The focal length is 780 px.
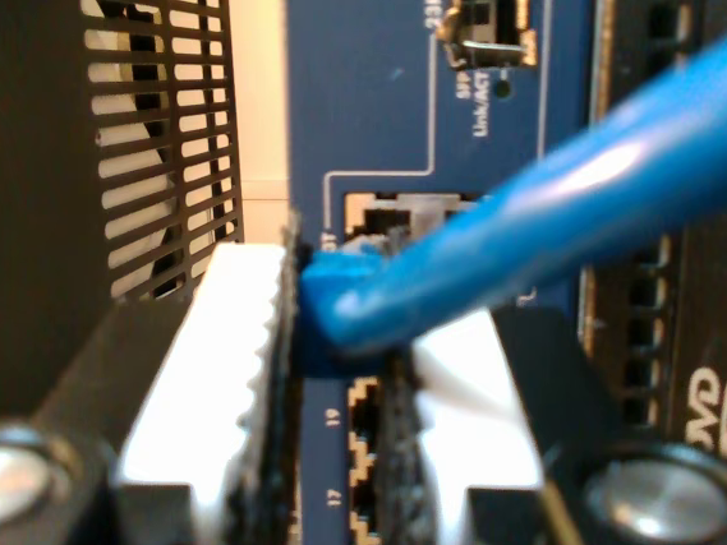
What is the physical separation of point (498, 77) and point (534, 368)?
0.241 ft

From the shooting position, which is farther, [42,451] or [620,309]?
[620,309]

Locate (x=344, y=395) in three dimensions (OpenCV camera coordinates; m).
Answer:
(-0.004, 0.026, 0.164)

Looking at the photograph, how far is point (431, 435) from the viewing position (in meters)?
0.07

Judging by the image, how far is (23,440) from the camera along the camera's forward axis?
0.211 feet

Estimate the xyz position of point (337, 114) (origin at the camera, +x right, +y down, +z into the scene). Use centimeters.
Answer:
(-0.5, -3.1, 15.0)

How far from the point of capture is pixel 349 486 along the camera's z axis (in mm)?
168

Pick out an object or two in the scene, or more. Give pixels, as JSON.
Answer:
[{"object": "open port", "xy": [391, 220]}, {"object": "bright blue cable", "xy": [558, 201]}]

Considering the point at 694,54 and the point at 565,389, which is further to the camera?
the point at 694,54

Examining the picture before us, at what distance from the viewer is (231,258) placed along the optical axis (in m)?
0.11

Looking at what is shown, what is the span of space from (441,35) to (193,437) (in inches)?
3.80

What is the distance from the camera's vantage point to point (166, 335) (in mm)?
89

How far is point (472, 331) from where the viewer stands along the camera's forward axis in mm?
92

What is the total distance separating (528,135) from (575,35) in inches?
0.75

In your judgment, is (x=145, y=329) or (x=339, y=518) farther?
(x=339, y=518)

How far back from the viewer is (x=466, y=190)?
0.488 ft

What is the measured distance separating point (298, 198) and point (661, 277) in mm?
70

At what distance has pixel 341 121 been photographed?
5.93 inches
